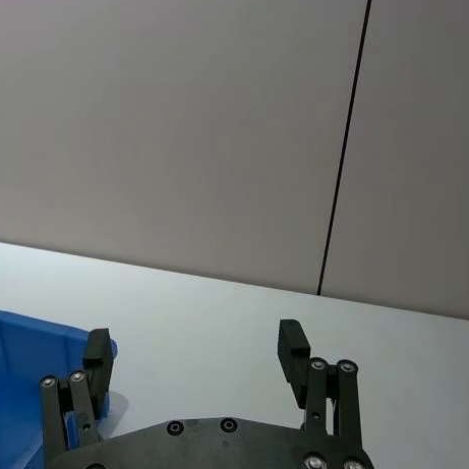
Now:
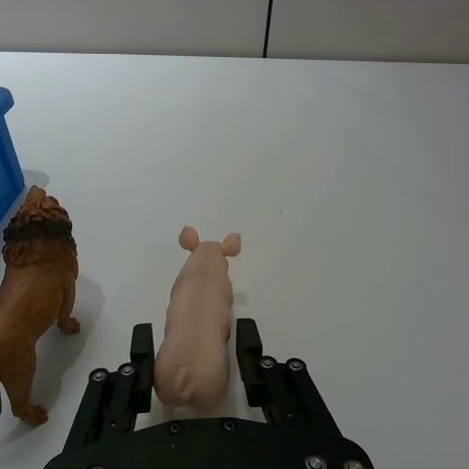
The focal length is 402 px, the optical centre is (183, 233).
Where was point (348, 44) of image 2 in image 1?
[393, 293]
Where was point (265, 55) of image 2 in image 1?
[319, 292]
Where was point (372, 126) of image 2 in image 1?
[413, 387]
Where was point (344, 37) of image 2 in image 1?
[389, 287]
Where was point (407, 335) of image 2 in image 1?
out of view
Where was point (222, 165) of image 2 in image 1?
[273, 412]
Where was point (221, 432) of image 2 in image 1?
on the gripper
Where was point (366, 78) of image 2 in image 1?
[409, 330]
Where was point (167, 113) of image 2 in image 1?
[231, 346]
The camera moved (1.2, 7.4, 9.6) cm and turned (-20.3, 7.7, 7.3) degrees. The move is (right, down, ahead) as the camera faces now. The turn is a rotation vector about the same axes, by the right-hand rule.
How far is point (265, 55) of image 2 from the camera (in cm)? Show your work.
In image 1: (319, 292)
Lens distortion: small
Corrected for the turn = (319, 292) rotated by (20.3, -7.7, -7.3) degrees = (260, 134)
Parallax in y = 134 − 55 = 79 px
Pixels from centre = 134 − 233 = -99 px
Depth = (focal length × move down − pixels from centre × move ahead) ÷ parallax = (402 × 7.4 − (-99) × 9.6) ÷ 79 = (2974.8 − (-950.4)) ÷ 79 = 3925.2 ÷ 79 = 49.7 cm
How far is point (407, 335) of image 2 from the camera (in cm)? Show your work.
In image 1: out of view, so can't triangulate
Depth by eye ≈ 20.9 cm
